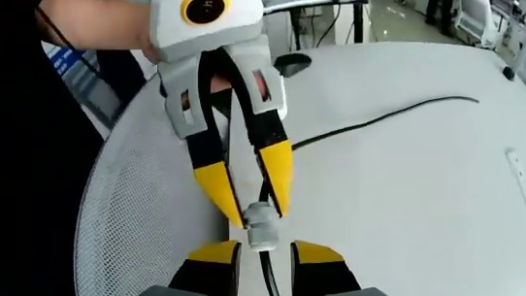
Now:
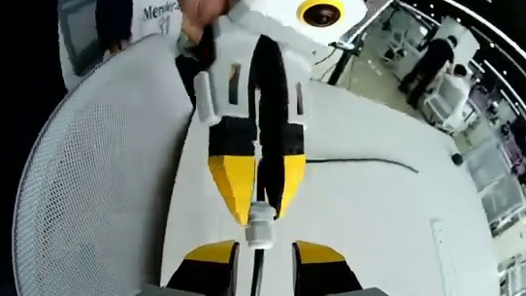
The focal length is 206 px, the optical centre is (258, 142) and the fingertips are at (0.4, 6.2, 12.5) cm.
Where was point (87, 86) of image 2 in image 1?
[113, 141]
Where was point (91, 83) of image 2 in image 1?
[115, 137]
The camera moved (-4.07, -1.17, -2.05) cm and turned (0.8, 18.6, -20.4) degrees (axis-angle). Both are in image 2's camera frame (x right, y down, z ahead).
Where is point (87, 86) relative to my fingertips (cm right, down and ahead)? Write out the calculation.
Same point in image 1: (113, 141)
Lens distortion: too large to triangulate
Depth by eye ≈ 17.3 cm
Right of the camera ≈ -20.1 cm
Down from the camera ≈ -6.6 cm
From the fingertips = (right, down, depth) - fingertips = (-20.1, -6.6, 17.3) - (0.4, 6.2, 12.5) = (-20.5, -12.8, 4.8) cm
Between the fingers? no
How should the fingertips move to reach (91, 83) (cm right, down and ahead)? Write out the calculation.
Same point in image 1: (115, 137)
Lens distortion: too large to triangulate
Depth by eye ≈ 17.8 cm
Right of the camera ≈ -20.0 cm
Down from the camera ≈ -7.0 cm
From the fingertips = (right, down, depth) - fingertips = (-20.0, -7.0, 17.8) - (0.4, 6.2, 12.5) = (-20.4, -13.2, 5.3) cm
Between the fingers? no
